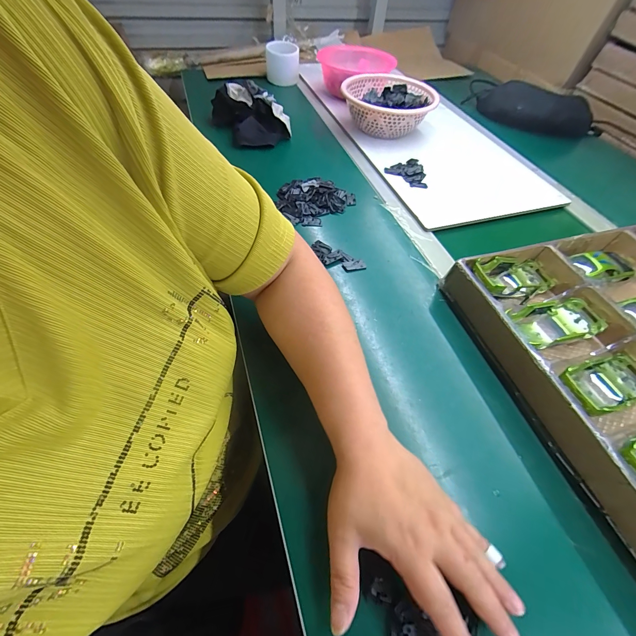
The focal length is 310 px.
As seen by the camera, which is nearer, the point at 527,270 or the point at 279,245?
the point at 279,245

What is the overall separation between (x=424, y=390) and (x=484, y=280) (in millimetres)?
478

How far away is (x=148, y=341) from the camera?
0.215 m

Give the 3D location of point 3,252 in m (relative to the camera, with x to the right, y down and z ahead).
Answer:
(-0.148, -0.031, 0.145)

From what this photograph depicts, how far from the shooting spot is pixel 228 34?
102.0cm

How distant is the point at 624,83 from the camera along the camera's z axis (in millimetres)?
727

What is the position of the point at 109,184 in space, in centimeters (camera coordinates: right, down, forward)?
(-11.7, -7.5, 17.3)

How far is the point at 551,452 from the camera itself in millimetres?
316

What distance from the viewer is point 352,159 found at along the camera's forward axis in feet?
2.133

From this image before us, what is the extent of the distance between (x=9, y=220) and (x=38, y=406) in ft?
0.320

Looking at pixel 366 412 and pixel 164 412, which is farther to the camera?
pixel 366 412

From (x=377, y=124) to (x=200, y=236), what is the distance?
57.0cm

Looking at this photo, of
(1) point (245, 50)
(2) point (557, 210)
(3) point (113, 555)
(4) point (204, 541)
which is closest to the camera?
(3) point (113, 555)

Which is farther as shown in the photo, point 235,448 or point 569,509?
point 235,448

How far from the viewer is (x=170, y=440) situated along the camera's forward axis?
225mm

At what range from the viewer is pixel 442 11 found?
1127mm

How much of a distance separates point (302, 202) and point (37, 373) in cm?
45.0

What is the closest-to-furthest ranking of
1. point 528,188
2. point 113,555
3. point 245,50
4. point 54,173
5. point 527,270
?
point 54,173 → point 113,555 → point 527,270 → point 528,188 → point 245,50

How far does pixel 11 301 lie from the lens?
15.2cm

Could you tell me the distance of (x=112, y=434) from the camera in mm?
200

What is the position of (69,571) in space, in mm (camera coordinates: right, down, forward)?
(-131, 134, 164)

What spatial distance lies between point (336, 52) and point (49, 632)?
1.113m

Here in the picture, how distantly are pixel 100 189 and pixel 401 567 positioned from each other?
32.4 cm
